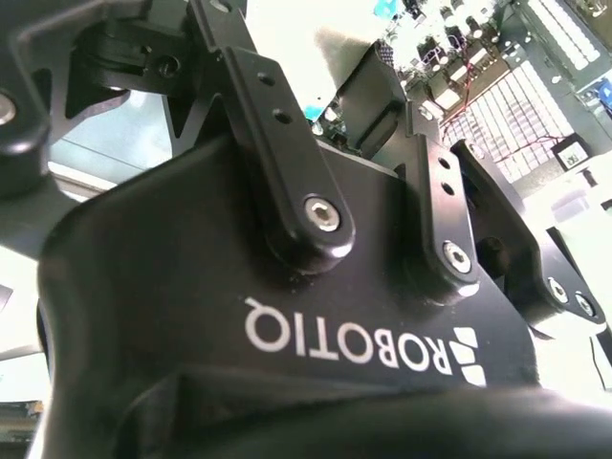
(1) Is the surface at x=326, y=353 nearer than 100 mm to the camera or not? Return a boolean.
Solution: true
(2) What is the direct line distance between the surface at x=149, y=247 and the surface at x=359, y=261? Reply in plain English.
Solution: That's roughly 43 mm.
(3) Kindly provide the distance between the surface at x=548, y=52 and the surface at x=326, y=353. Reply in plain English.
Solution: Best guess: 275 mm.
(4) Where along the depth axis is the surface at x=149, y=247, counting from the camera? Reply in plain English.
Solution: 64 mm, roughly.
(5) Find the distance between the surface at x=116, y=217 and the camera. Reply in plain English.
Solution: About 64 mm from the camera.
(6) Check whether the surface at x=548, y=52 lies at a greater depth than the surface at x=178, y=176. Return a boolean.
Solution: true
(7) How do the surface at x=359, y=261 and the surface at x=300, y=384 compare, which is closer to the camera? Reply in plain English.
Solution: Pretty sure it's the surface at x=300, y=384.
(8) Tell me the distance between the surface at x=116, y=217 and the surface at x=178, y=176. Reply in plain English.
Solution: The distance is about 15 mm.
